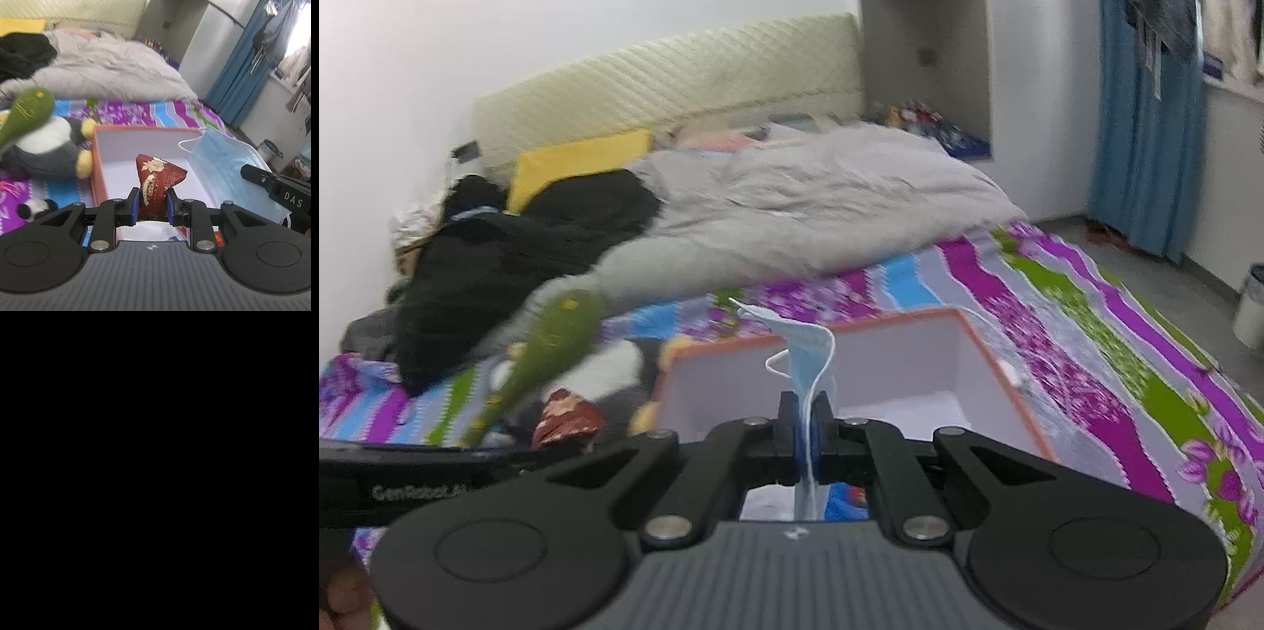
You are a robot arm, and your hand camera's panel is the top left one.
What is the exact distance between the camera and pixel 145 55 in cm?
107.1

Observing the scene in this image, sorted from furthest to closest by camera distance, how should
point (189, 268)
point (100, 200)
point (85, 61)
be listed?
point (85, 61), point (100, 200), point (189, 268)

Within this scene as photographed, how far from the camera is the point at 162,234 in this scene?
341mm

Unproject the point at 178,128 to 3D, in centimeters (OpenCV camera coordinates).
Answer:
(6.0, -7.2, 46.8)

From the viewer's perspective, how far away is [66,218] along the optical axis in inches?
3.23

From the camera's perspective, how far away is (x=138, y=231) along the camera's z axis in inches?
12.92

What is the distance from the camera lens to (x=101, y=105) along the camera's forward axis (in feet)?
1.946

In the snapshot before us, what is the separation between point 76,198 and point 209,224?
1.117ft

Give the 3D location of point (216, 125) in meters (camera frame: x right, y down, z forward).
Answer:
(0.291, -0.144, 0.812)

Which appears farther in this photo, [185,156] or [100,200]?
[185,156]

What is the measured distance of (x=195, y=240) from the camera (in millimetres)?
64

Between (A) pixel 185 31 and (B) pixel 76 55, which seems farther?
(A) pixel 185 31

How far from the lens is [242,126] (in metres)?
2.198

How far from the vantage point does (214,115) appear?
2.932 feet

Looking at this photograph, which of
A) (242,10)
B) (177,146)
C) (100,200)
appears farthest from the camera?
(242,10)

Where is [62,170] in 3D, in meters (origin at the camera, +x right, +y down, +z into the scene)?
(-0.175, 0.029, 0.304)

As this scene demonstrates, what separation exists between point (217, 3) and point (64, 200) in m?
2.003

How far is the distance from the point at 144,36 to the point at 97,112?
63.23 inches

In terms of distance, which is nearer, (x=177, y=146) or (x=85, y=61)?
(x=177, y=146)

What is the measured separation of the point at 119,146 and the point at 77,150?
0.117m

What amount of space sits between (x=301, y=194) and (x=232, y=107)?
2.258 meters

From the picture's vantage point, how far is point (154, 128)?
43.7cm

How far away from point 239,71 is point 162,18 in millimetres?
1144
